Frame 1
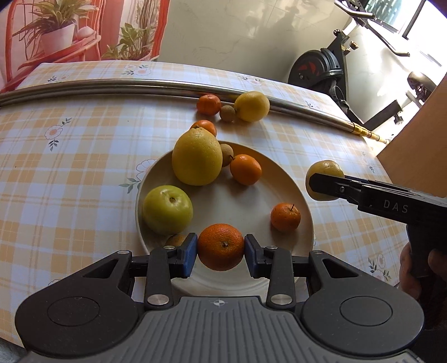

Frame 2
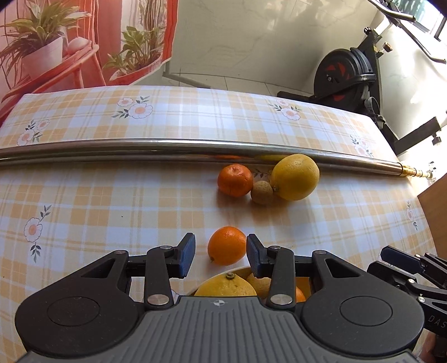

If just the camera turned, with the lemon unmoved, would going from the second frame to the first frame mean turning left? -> no
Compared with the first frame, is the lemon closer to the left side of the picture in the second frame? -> no
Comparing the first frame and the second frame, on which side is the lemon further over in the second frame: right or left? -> right
